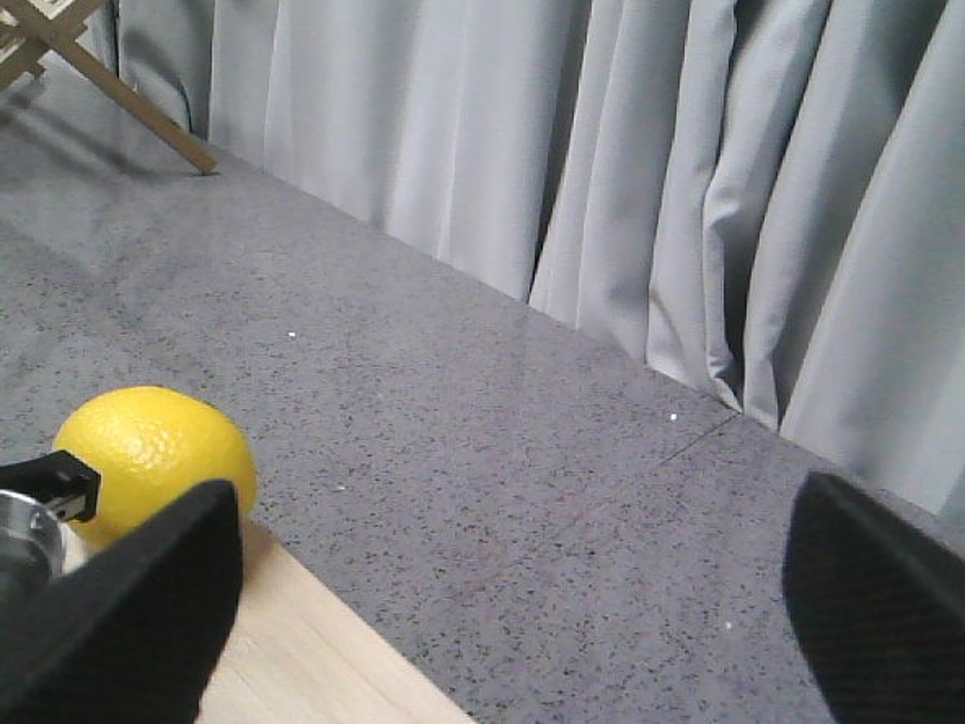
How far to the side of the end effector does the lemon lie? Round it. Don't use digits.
left fourteen centimetres

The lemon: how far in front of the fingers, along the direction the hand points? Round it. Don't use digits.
sixteen centimetres

